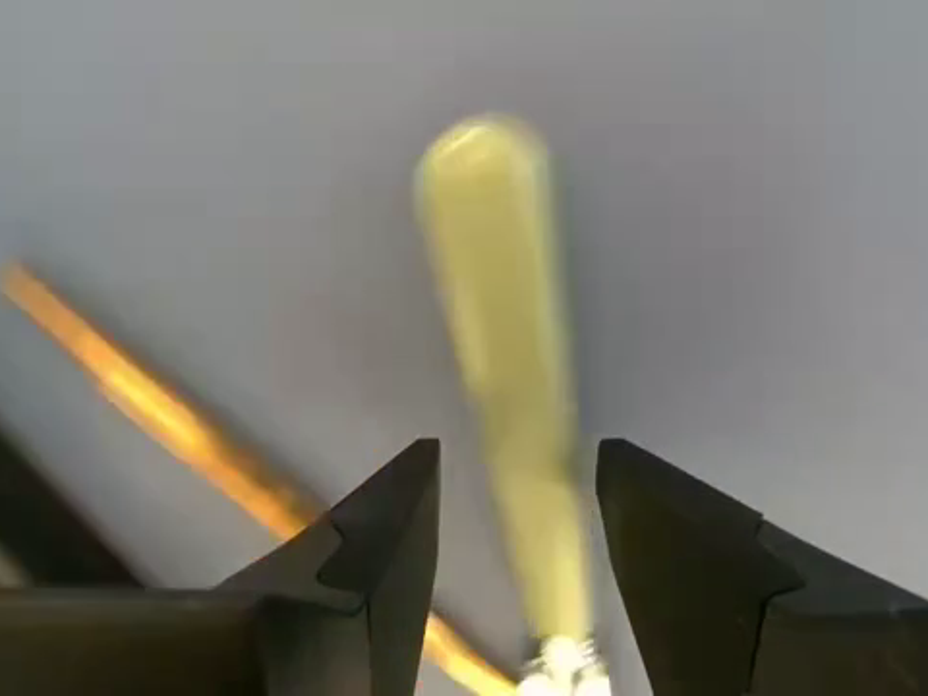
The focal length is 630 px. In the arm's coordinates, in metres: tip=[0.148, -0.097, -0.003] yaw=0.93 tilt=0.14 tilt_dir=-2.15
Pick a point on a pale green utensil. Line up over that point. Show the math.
Pale green utensil: at (503, 329)
Going straight down, the gripper lands at: (520, 437)
Gap right in the image ≈ -0.003 m
Gap up in the image ≈ 0.021 m
Image right, in the arm's axes = (cos(yaw), sin(yaw)) = (cos(0.93), sin(0.93)) = (0.598, 0.802)
Image up, in the arm's axes = (-sin(yaw), cos(yaw)) = (-0.802, 0.598)
Move = gap right × image right + gap up × image up = -0.003 × (0.598, 0.802) + 0.021 × (-0.802, 0.598) = (-0.019, 0.010) m
Goal = tip + move = (0.148, -0.097) + (-0.019, 0.010) = (0.129, -0.087) m
Distance to move = √((-0.019)² + 0.010²) = 0.021 m
Lined up already (within 0.02 m)? 0.021 ≥ 0.02, so no
